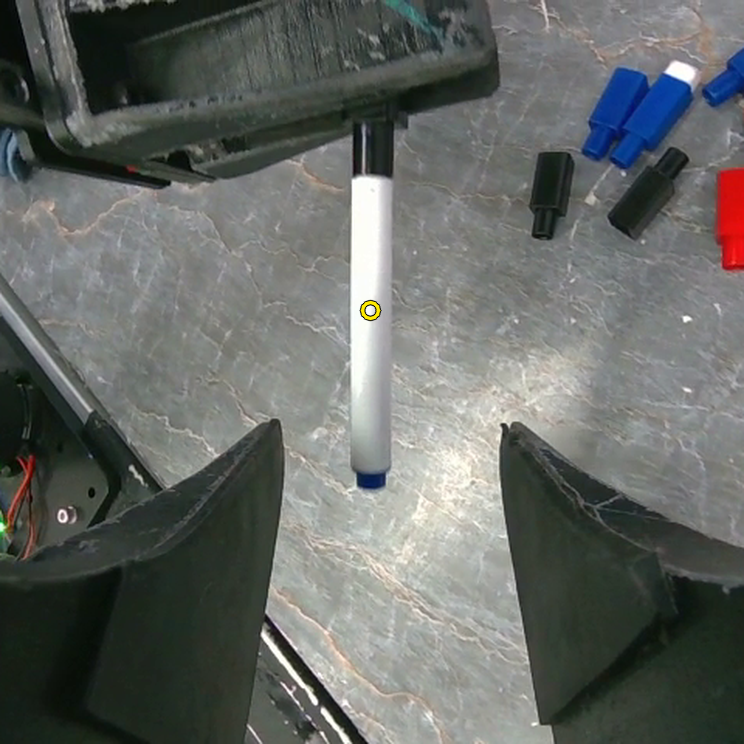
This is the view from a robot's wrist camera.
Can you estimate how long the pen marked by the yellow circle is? 8.1 cm
